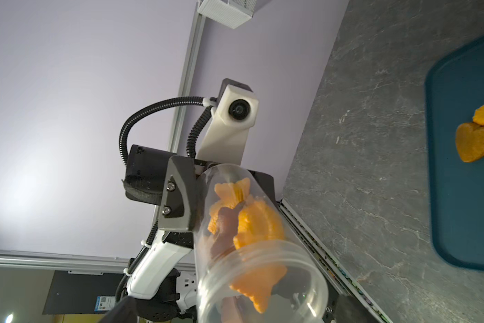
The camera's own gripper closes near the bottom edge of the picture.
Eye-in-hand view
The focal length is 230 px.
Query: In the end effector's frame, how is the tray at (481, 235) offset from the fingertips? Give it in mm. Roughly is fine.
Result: right by 320 mm, then down by 111 mm, then forward by 181 mm
